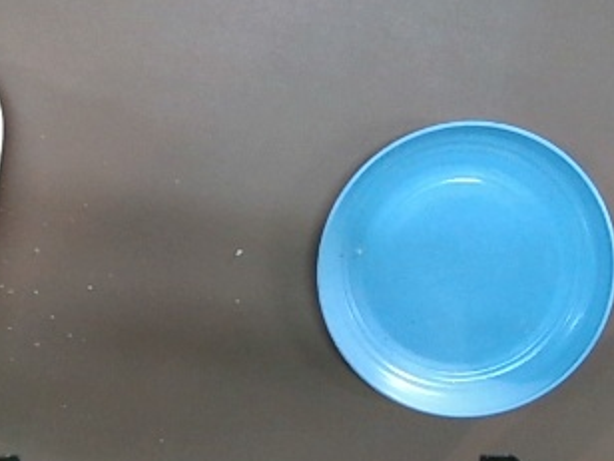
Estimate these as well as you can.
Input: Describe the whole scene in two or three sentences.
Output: A shiny blue plate with nothing on it lies on the right side of a plain, dark brownish-grey surface. Small pale specks that look like crumbs are scattered mostly on the left. A sliver of a white edge shows at the left border, and small dark shapes poke in at the bottom.
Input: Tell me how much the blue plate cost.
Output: I can't tell the plate's price from a photo.
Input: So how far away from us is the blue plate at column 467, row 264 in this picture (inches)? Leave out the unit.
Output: 21.0
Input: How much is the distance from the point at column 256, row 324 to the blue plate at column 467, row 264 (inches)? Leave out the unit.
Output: 5.9
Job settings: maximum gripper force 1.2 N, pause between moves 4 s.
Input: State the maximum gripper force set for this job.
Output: The maximum gripper force is 1.2 N.
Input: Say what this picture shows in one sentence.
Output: An empty, round blue plate sits on a dark brownish-grey surface scattered with small pale crumbs.
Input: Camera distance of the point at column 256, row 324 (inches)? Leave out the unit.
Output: 21.2
